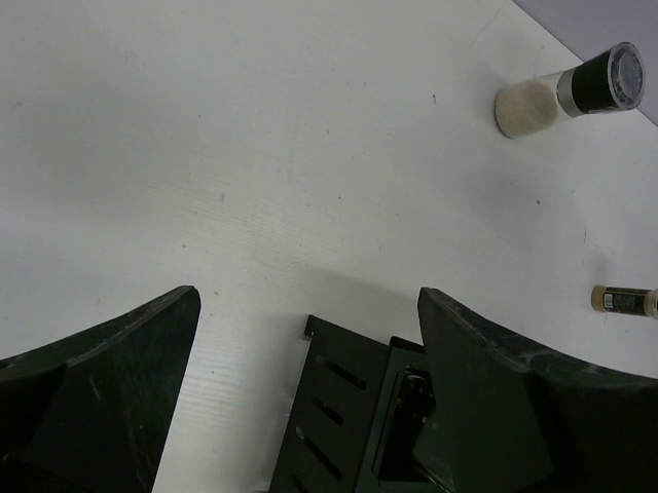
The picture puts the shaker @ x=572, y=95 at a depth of 402 mm.
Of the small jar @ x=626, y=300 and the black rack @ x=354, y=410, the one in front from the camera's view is the black rack.
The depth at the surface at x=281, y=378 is 370 mm.
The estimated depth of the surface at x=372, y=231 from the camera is 411 mm.
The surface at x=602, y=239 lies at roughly 589 mm from the camera.
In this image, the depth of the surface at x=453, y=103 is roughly 455 mm.
